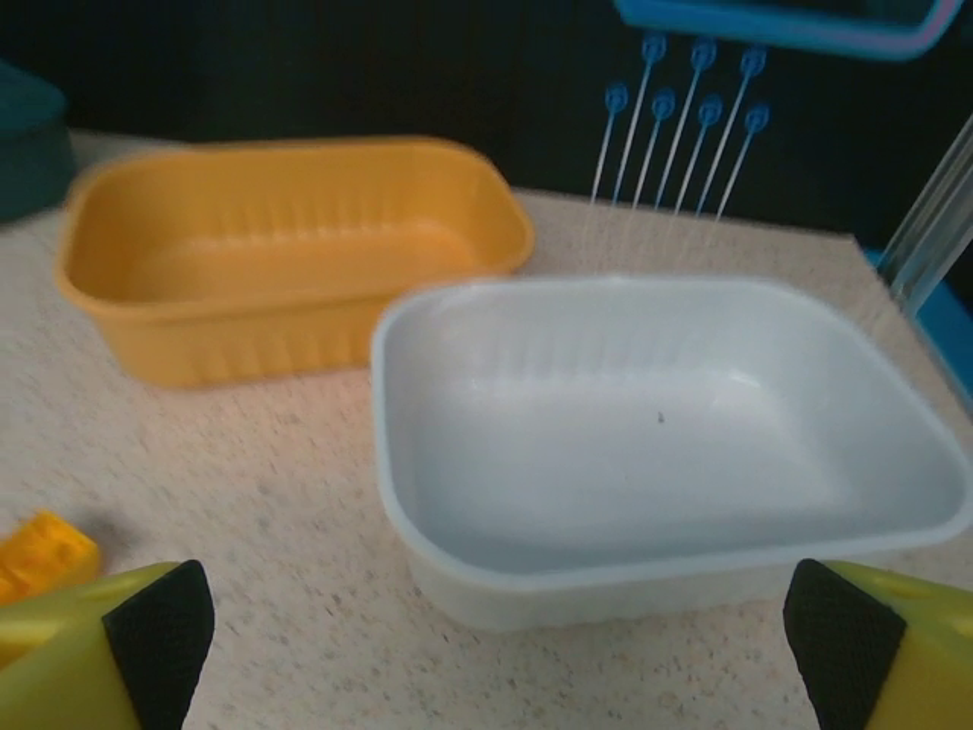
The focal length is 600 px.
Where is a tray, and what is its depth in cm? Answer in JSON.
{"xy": [221, 262], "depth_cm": 39.3}
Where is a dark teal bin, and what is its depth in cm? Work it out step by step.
Location: (35, 145)
Edge pixels: (37, 78), (37, 210)
Apparent size = 210 − 78 = 132 px
Physical size ≈ 9.2 cm
Depth = focal length × physical size ÷ apparent size = 600 × 9.2 ÷ 132 = 41.8 cm
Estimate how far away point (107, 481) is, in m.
0.268
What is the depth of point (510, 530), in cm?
27.1
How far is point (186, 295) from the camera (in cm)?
36.4
